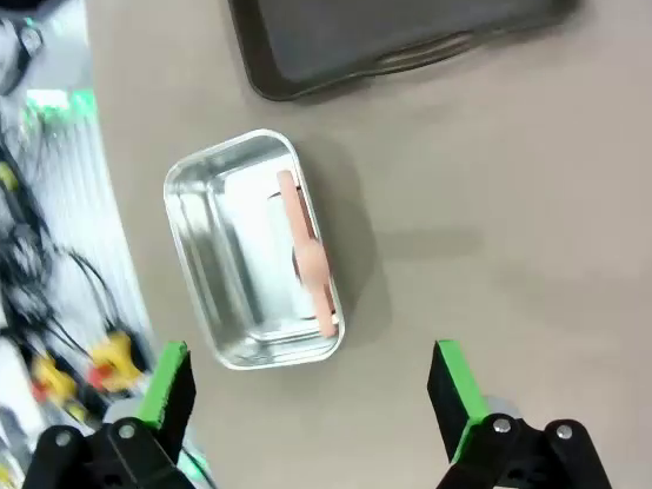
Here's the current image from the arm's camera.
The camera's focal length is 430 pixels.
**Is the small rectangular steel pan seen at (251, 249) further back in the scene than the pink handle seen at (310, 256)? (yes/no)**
Yes.

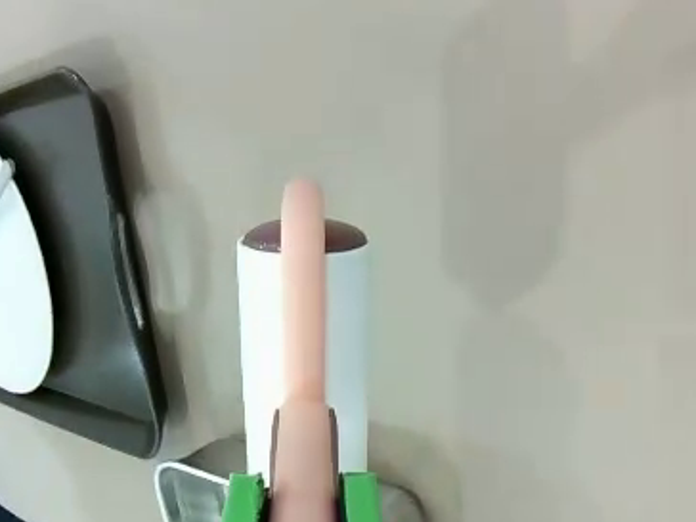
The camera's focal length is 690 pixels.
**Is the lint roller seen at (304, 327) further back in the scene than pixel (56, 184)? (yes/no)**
No.

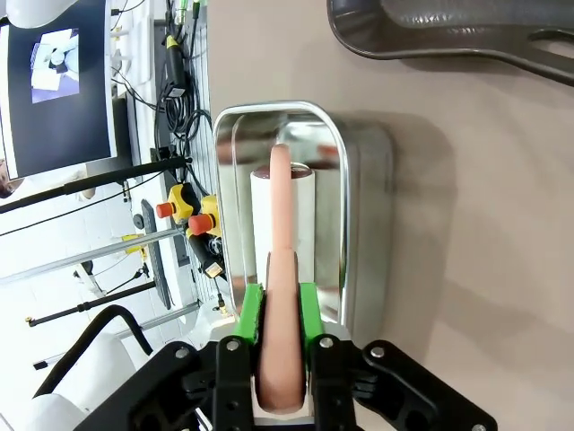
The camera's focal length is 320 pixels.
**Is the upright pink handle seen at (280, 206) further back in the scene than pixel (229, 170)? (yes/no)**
No.

